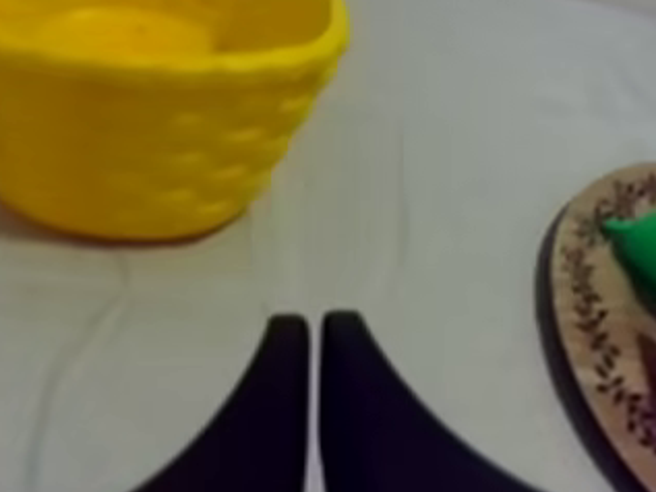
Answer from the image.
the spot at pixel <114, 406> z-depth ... 0.316m
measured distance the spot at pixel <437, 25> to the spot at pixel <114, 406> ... 0.428m
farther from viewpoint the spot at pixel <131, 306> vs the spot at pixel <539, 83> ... the spot at pixel <539, 83>
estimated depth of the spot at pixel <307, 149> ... 0.470m
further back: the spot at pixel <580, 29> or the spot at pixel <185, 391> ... the spot at pixel <580, 29>
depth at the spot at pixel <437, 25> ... 0.622m
